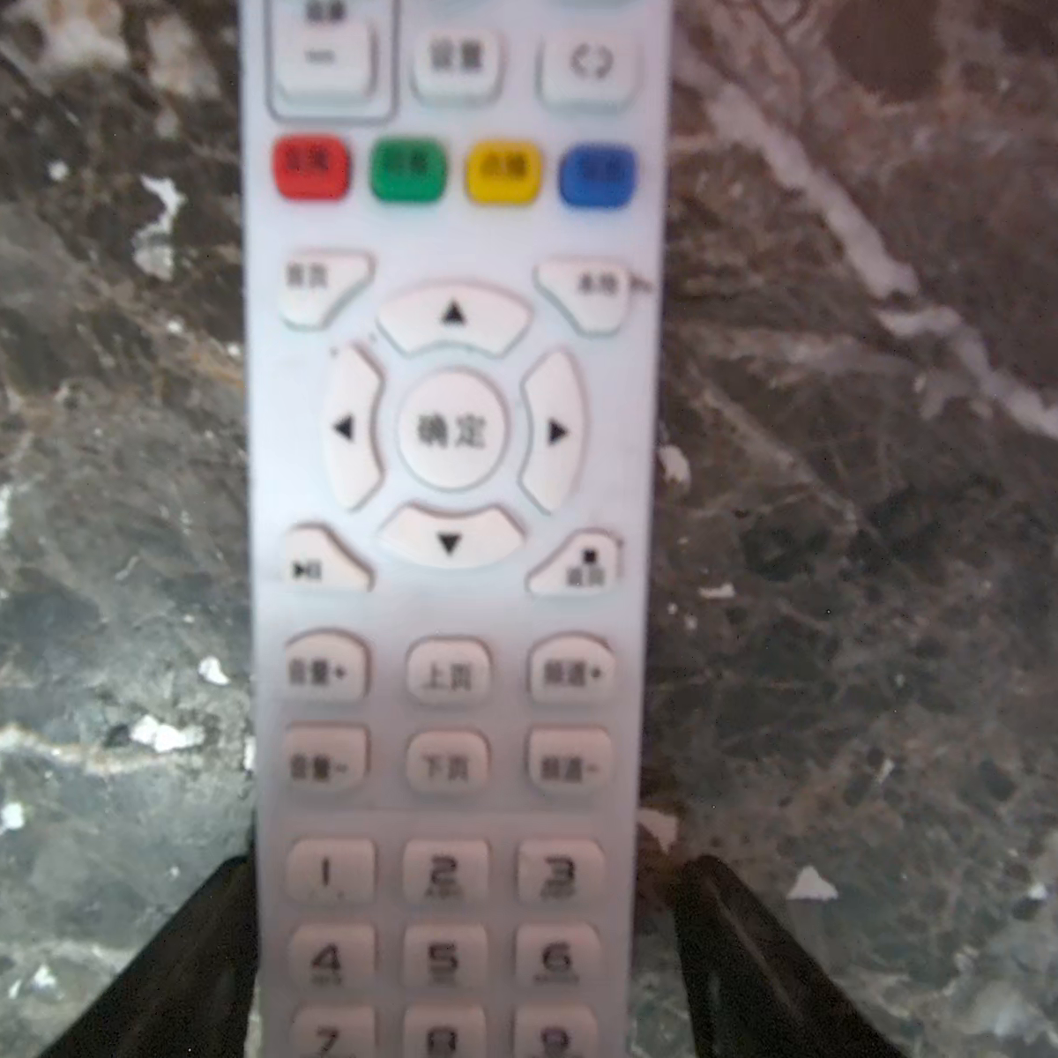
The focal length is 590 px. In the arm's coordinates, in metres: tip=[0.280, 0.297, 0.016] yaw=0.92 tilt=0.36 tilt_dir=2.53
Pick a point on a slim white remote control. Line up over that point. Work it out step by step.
Slim white remote control: at (455, 130)
Going straight down, the gripper lands at: (462, 887)
Error right in the image ≈ 0.000 m
Error up in the image ≈ 0.097 m
Image right, in the arm's axes = (cos(yaw), sin(yaw)) = (cos(0.92), sin(0.92)) = (0.606, 0.796)
Image up, in the arm's axes = (-sin(yaw), cos(yaw)) = (-0.796, 0.606)
Move = error right × image right + error up × image up = 0.000 × (0.606, 0.796) + 0.097 × (-0.796, 0.606) = (-0.077, 0.059) m
Goal = tip + move = (0.280, 0.297) + (-0.077, 0.059) = (0.203, 0.356) m
Distance to move = √((-0.077)² + 0.059²) = 0.097 m
Already lined up (within 0.02 m)? 0.097 ≥ 0.02, so no
